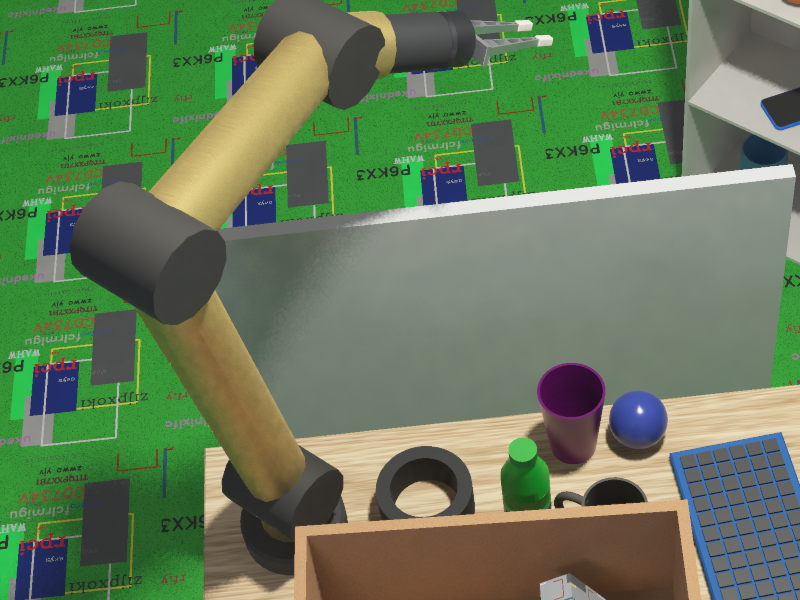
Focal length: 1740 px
<question>what depth is pixel (372,574) at</question>
<answer>184 centimeters</answer>
<question>what depth is pixel (355,527) at</question>
<answer>177 centimeters</answer>
<question>what depth is pixel (531,407) at</question>
<answer>242 centimeters</answer>
<question>what depth is the bottle at (525,478) at</question>
<answer>183 centimeters</answer>
